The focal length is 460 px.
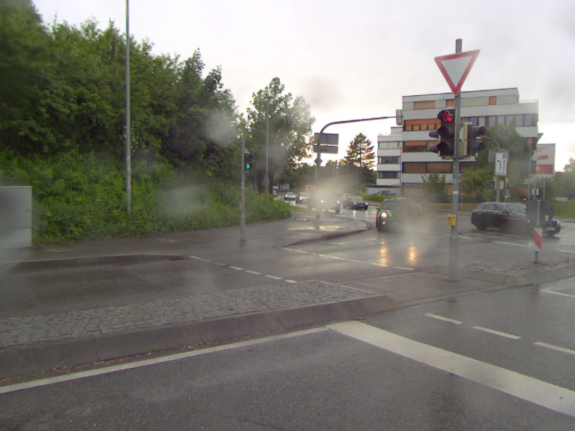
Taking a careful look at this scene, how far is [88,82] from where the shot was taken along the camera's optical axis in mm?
17037

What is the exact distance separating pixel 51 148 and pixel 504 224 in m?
15.0

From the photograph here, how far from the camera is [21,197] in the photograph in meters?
11.4

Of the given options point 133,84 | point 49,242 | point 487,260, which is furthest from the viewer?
point 133,84

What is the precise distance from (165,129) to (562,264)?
17.4 m

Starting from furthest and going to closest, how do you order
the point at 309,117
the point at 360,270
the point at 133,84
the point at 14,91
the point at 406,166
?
the point at 406,166, the point at 309,117, the point at 133,84, the point at 14,91, the point at 360,270

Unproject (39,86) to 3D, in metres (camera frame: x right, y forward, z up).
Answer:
(-7.95, 14.64, 3.97)

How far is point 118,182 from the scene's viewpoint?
55.7ft

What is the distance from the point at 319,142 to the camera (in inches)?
1162

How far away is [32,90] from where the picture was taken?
14.1m

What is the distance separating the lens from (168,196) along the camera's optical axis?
16.6m

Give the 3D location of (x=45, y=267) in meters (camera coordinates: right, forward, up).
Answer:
(-4.77, 9.15, -0.98)

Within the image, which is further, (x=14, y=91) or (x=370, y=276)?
(x=14, y=91)

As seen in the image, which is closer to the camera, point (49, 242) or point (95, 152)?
point (49, 242)

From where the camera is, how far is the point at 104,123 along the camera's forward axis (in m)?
17.1

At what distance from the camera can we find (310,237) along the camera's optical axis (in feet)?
52.1

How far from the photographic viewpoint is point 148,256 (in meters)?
10.7

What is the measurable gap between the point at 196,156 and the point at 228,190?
2.27m

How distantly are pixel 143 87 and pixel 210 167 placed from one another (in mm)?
7718

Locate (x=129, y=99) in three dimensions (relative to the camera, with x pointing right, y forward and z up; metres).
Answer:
(-6.30, 18.31, 4.46)

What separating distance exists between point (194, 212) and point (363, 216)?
530 inches

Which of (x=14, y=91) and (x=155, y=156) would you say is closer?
(x=14, y=91)

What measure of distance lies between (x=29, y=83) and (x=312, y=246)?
997 centimetres
